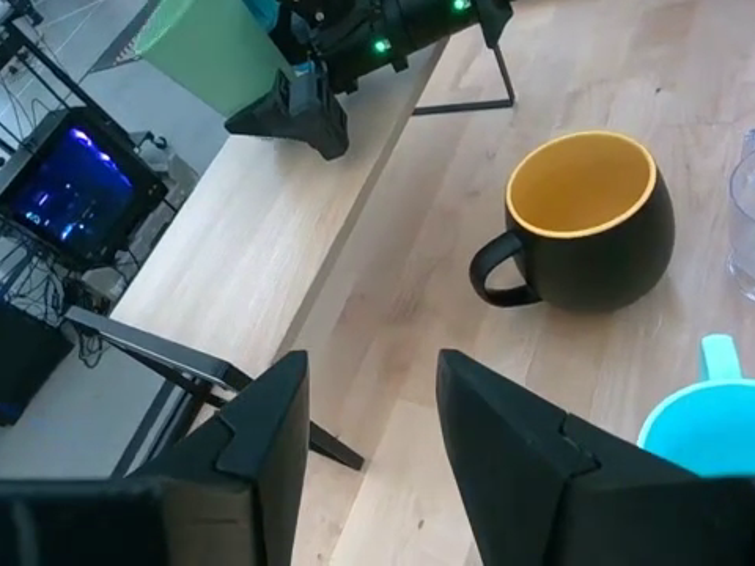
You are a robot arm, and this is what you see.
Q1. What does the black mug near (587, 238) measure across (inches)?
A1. Close to 3.9 in.

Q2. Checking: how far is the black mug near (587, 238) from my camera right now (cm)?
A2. Depth: 29.7 cm.

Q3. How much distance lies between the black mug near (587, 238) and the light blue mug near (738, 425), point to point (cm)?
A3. That's roughly 12.1 cm.

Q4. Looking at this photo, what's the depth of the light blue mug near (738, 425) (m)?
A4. It's roughly 0.254 m from the lens.

